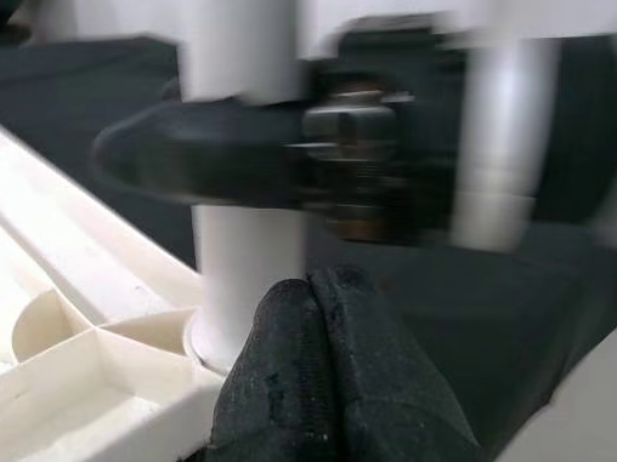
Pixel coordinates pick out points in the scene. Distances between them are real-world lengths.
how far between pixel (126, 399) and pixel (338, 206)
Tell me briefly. About 113 mm.
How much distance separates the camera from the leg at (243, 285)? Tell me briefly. About 154 mm from the camera.
